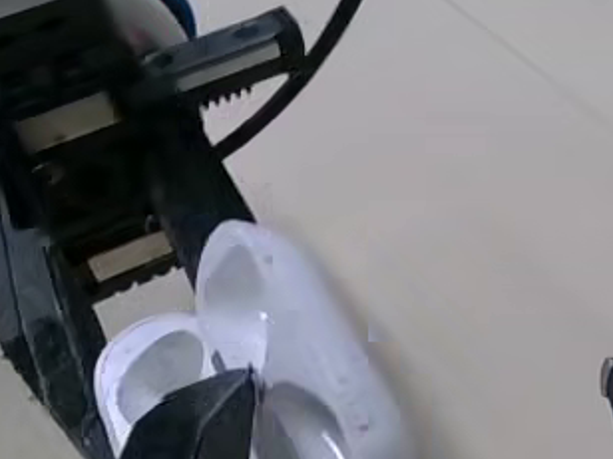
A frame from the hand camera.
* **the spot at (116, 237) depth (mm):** 169
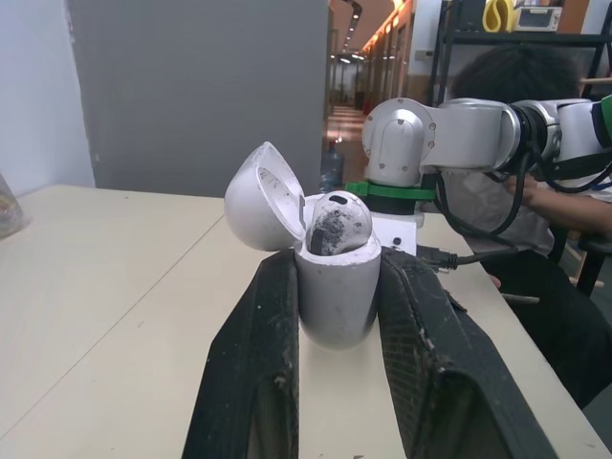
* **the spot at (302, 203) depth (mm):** 98
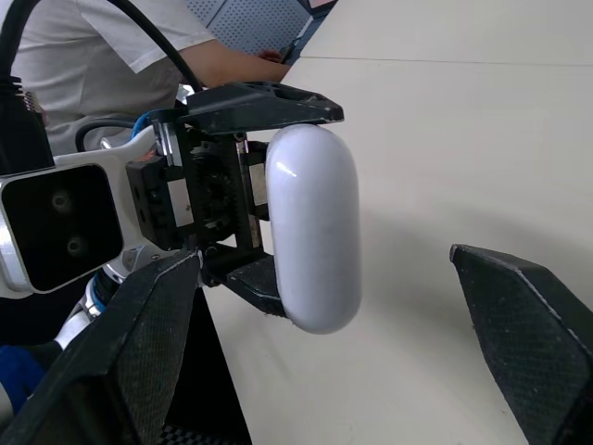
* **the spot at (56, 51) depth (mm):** 751
